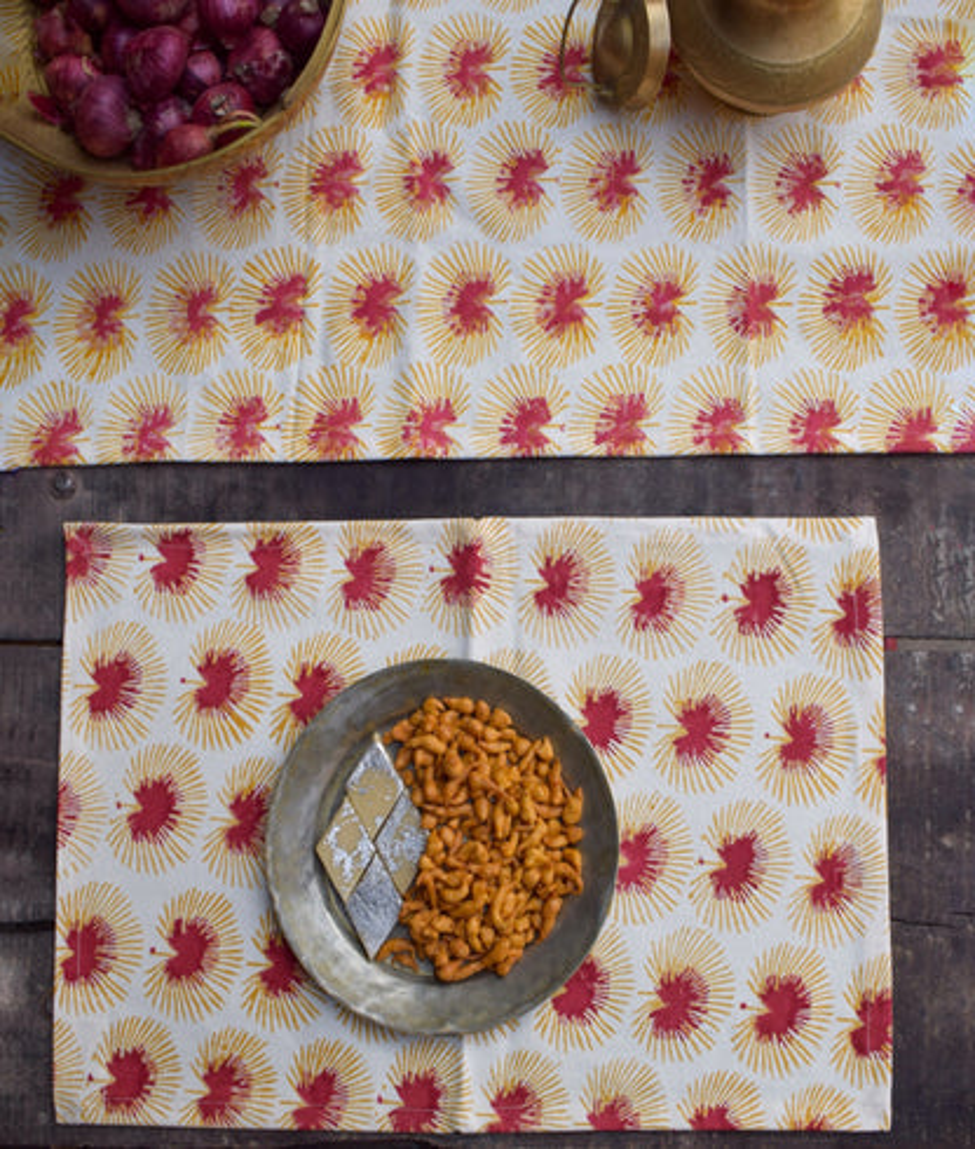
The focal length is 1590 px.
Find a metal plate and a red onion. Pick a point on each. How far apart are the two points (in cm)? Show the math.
Metal plate: pixel (324, 908), depth ≈ 89.8 cm
Red onion: pixel (106, 118), depth ≈ 86.2 cm
Difference across the image ≈ 45.2 cm
Depth difference = 89.8 − 86.2 = 3.6 cm
Total distance = √(difference across the image² + depth difference²) = √(45.2² + 3.6²) = 45.3 cm
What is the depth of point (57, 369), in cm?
94.3
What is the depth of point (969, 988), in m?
0.91
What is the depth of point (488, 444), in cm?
92.7
